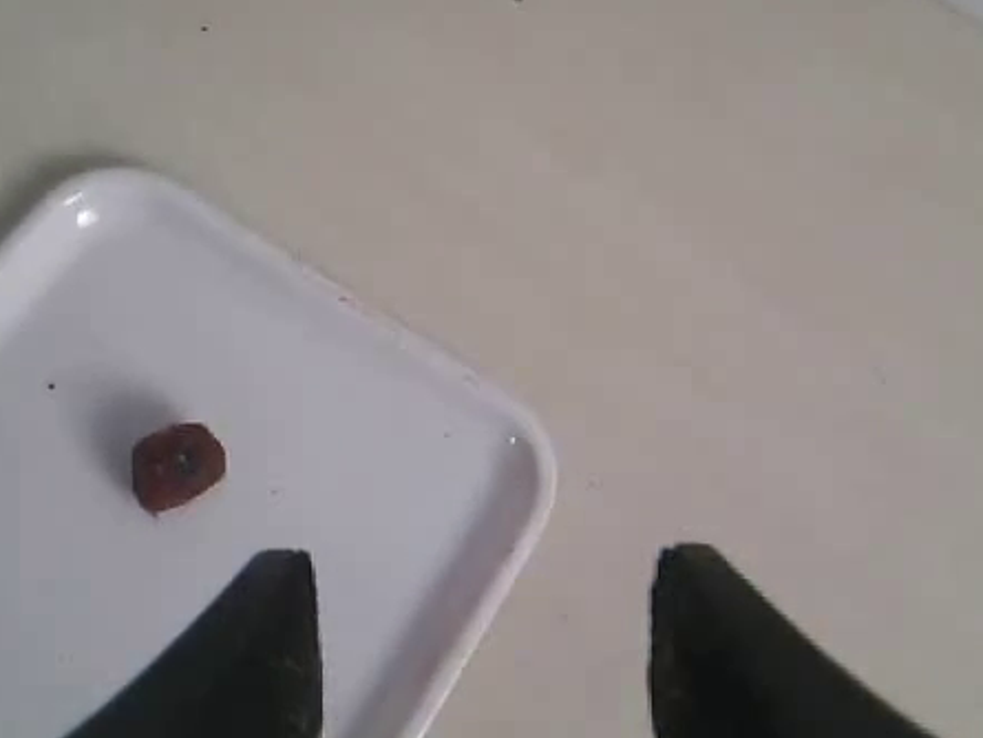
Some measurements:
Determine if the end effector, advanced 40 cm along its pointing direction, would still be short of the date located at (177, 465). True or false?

false

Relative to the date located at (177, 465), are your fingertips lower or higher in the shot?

lower

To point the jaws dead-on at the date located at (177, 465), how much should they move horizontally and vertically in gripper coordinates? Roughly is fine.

9 cm left, then 8 cm down

